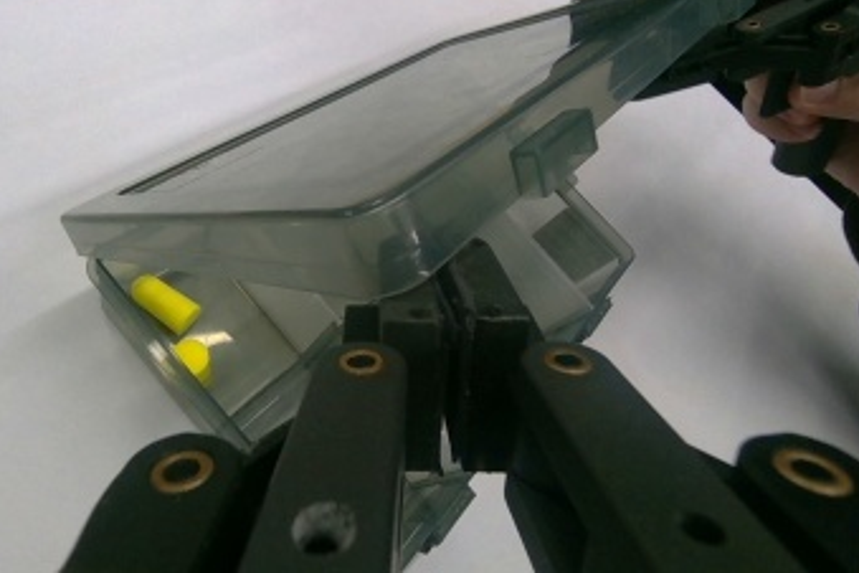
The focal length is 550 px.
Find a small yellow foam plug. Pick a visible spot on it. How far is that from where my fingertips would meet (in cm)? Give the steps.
Where the fingertips would meet: at (421, 278), depth: about 11.2 cm
Small yellow foam plug: at (168, 305), depth: about 19.4 cm
Forward = object depth - fingertip depth = 19.4 - 11.2 = 8.2 cm
Right of the fingertips: about -8.2 cm
Down from the fingertips: about 1.1 cm
Distance = sqrt(forward^2 + right^2 + down^2) = sqrt(8.2^2 + (-8.2)^2 + 1.1^2) = 11.6 cm
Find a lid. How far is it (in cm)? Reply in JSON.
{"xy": [338, 201], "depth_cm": 8.9}
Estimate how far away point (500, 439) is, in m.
0.08
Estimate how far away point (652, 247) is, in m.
0.34
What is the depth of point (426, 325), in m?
0.08
